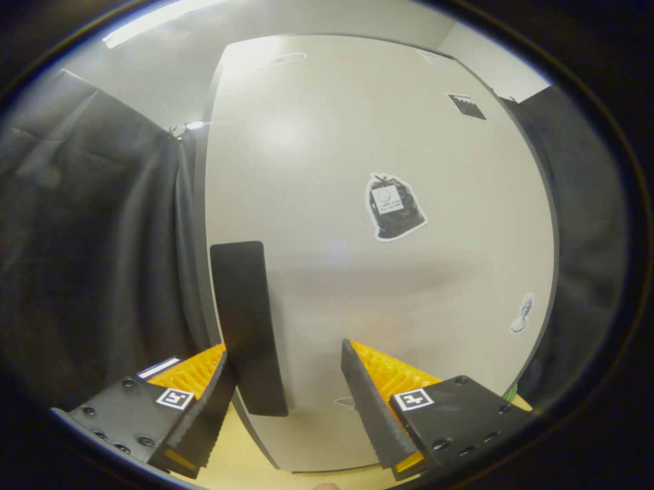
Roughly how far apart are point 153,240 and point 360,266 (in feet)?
2.345

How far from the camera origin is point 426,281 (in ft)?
0.526

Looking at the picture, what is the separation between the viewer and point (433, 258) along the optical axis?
16.3 centimetres

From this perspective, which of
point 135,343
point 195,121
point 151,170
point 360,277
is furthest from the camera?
point 195,121

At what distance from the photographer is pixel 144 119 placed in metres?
0.504

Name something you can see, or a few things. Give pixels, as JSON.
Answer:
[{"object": "pale shoe cabinet door", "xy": [379, 203]}, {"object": "flat black handle", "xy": [248, 327]}, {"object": "ceiling light strip", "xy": [141, 24]}, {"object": "light wooden floor", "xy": [243, 462]}]

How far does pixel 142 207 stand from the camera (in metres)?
0.566

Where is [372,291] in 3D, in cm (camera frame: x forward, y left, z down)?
(15.7, -3.4, 3.8)

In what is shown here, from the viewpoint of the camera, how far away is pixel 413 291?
159 mm

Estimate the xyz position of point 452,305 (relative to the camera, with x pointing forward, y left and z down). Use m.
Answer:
(0.159, -0.107, 0.055)

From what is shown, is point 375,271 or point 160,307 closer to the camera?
point 375,271

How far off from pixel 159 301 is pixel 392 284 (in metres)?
0.696

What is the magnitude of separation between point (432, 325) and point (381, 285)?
62 millimetres

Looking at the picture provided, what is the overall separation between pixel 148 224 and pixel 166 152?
403 mm

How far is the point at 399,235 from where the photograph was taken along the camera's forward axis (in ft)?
0.536

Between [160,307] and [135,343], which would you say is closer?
[135,343]

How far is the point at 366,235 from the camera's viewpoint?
0.162 meters

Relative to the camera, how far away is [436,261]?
163mm
